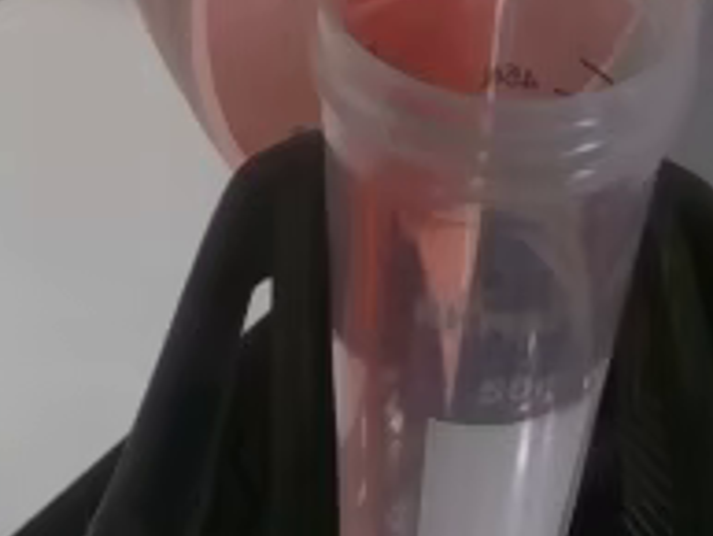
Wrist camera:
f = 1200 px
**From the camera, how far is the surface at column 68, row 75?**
about 10.5 in

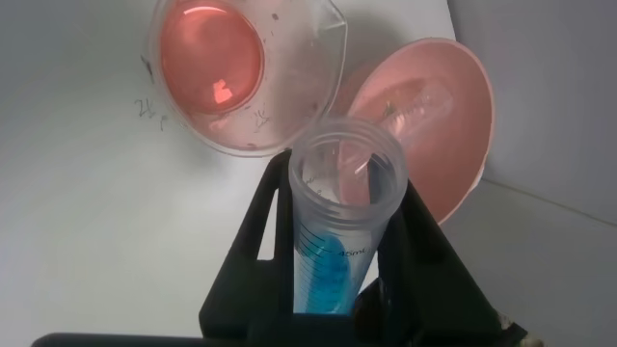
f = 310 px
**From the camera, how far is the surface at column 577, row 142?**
about 10.8 in

